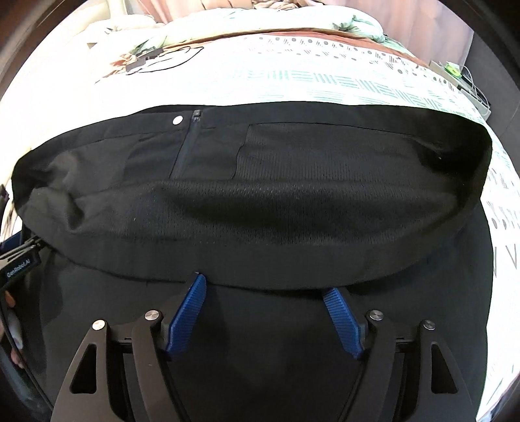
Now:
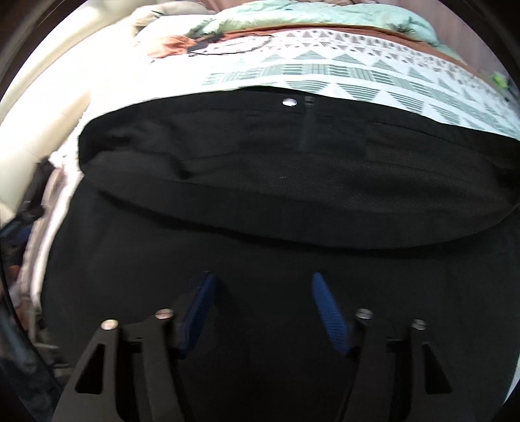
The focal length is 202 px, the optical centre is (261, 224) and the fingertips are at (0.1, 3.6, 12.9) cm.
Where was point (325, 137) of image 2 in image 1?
[202, 151]
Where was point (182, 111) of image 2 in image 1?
[90, 141]
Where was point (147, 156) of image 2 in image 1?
[58, 196]
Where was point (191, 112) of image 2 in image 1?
[97, 141]
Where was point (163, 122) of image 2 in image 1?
[76, 154]
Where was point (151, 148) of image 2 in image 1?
[64, 184]
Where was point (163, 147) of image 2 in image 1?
[72, 183]
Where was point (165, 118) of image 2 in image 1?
[77, 150]
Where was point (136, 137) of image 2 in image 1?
[59, 171]
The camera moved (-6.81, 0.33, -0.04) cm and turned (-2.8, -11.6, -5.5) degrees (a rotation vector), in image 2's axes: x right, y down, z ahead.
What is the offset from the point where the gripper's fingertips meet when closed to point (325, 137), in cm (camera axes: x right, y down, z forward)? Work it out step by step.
In image 1: (202, 151)
Lens distortion: too large to triangulate
Estimated depth ≈ 16.2 cm
Right of the camera ≈ 5.7 cm
Down from the camera ≈ -7.7 cm
From the fingertips = (right, down, depth) - fingertips = (5.7, -7.7, 16.2) - (0.1, 3.6, 12.9) = (5.6, -11.3, 3.3) cm
Is that point where the fingertips would close? no
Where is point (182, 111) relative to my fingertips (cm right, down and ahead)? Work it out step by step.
In image 1: (90, 141)
Lens distortion: too large to triangulate
Estimated depth ≈ 18.2 cm
Right of the camera ≈ -8.6 cm
Down from the camera ≈ -12.3 cm
From the fingertips = (right, down, depth) - fingertips = (-8.6, -12.3, 18.2) - (0.1, 3.6, 12.9) = (-8.7, -15.9, 5.3) cm
Is that point where the fingertips would close? no
